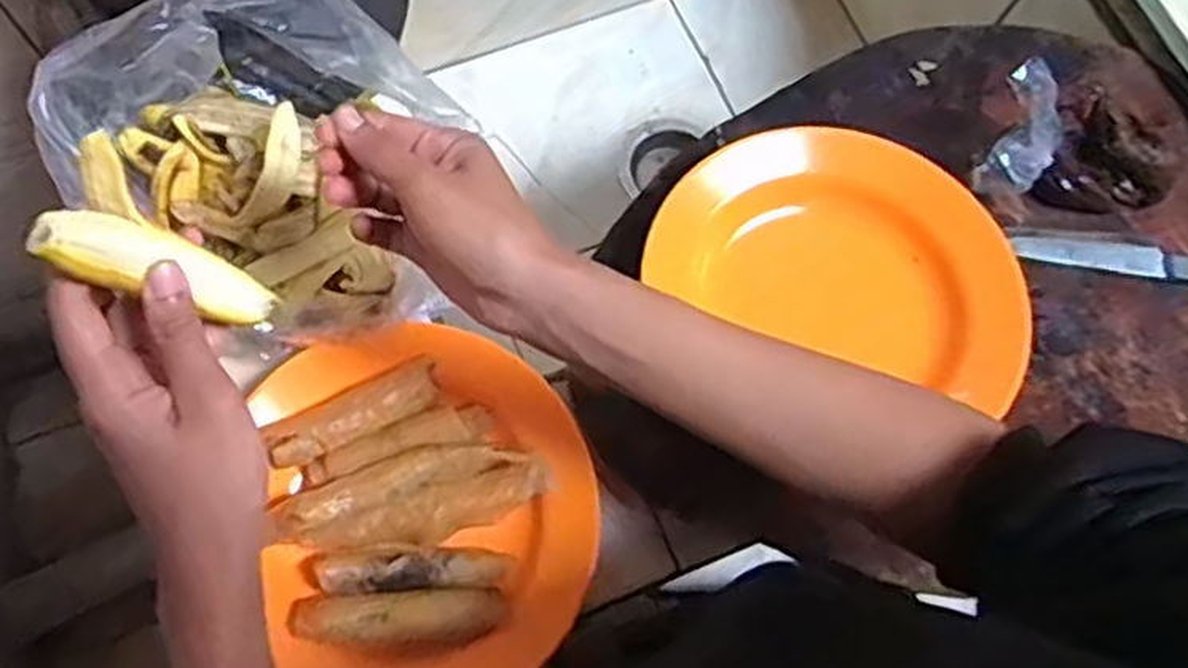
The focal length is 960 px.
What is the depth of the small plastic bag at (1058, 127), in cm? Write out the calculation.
Edge pixels: (1000, 135), (1163, 197)
Physical size ≈ 10.6 cm
Size in the image = √((1163 − 1000)² + (197 − 135)²) = 174 px
Depth = focal length × physical size ÷ size in the image = 960 × 10.6 ÷ 174 = 58.5 cm
